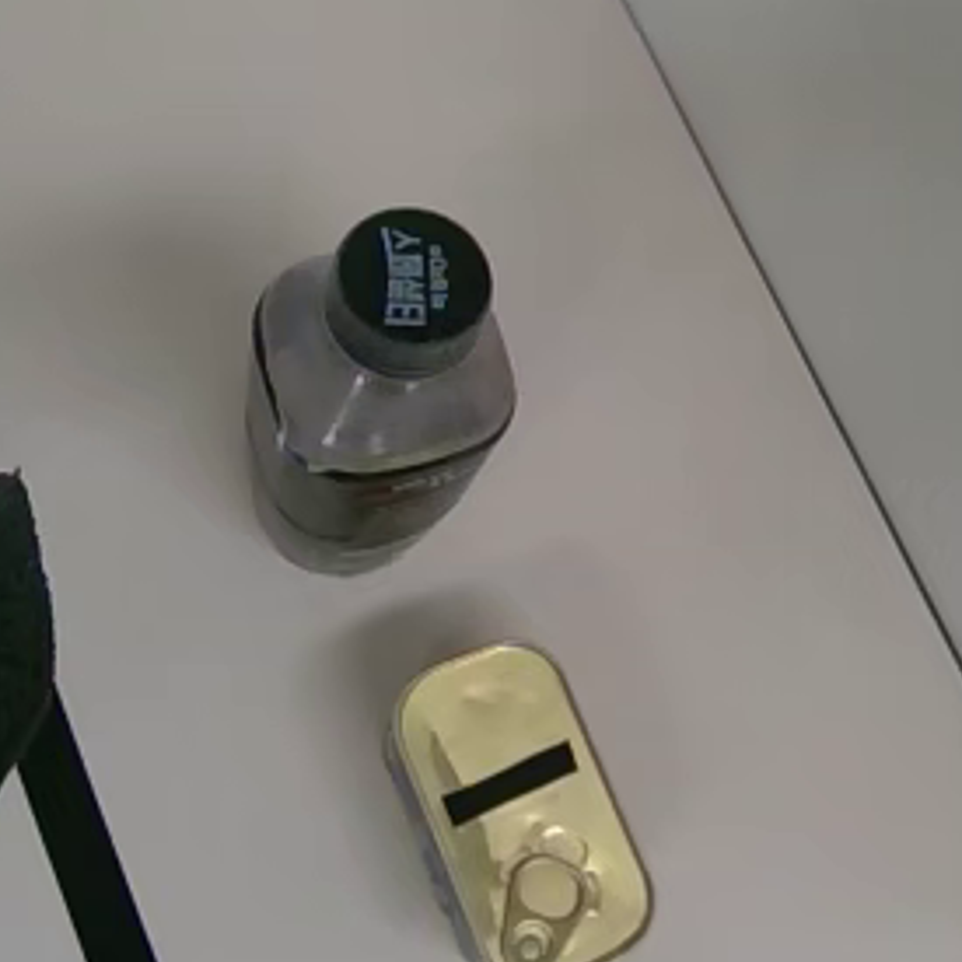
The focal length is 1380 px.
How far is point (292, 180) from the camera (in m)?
0.522
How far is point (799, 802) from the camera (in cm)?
49.0
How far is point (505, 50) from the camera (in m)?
0.572
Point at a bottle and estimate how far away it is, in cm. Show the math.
Pixel: (386, 379)
Endpoints: (253, 391), (512, 391)
Apparent size = 512 - 253 = 259 px
Physical size ≈ 7.0 cm
Distance = focal length × physical size / apparent size = 1380 × 7.0 / 259 = 37.3 cm
